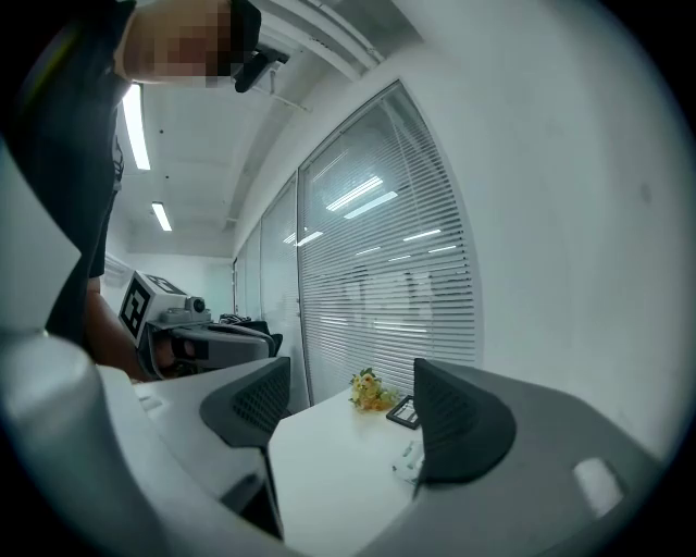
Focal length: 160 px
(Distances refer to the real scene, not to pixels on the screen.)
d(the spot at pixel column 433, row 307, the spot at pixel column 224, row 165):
396.1 centimeters.
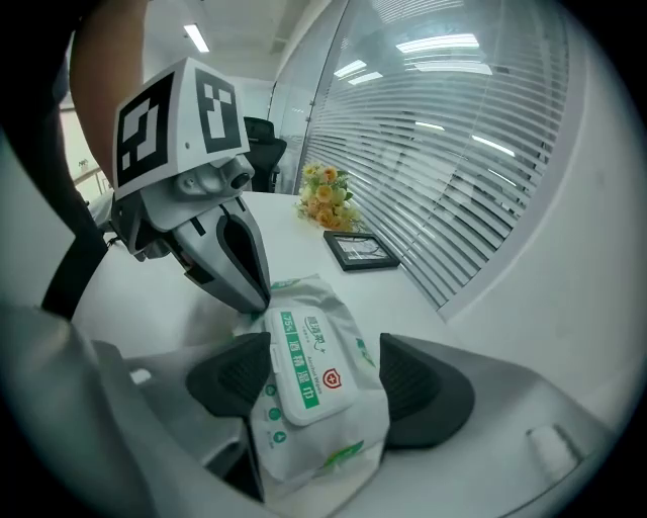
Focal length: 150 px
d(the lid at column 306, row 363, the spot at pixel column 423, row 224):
37.2 centimeters.
